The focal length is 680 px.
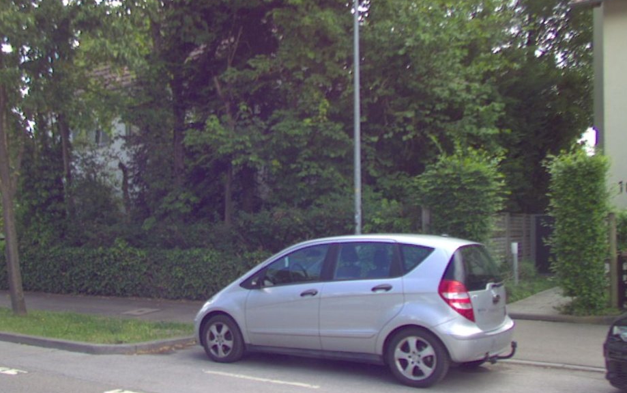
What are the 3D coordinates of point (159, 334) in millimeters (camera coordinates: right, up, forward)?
(-2334, -2049, 10093)

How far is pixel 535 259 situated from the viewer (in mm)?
11200

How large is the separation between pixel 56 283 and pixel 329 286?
11279 mm

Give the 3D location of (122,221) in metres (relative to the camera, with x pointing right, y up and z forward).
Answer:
(-4.74, -0.58, 16.49)

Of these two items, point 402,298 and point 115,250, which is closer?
point 402,298

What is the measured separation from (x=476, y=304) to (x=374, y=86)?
8080 mm

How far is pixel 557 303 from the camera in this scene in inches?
438

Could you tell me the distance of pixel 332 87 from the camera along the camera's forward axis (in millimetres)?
15899

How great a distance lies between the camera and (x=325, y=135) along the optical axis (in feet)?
46.7

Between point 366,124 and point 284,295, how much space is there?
25.7ft

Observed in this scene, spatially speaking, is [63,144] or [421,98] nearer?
[421,98]

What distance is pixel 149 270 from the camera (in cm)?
1514

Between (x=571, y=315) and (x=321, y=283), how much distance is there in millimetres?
4670

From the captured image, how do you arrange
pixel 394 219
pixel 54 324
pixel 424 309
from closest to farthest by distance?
1. pixel 424 309
2. pixel 54 324
3. pixel 394 219

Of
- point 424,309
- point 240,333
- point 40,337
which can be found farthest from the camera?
point 40,337

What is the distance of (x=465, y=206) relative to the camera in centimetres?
1162

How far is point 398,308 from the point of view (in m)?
7.37

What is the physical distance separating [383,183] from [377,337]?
7821 mm

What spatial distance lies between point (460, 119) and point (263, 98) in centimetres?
522

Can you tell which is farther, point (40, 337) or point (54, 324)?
point (54, 324)

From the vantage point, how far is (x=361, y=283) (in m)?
7.63

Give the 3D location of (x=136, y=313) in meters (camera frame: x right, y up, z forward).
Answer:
(-3.44, -2.21, 12.82)

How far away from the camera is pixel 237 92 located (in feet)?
49.1
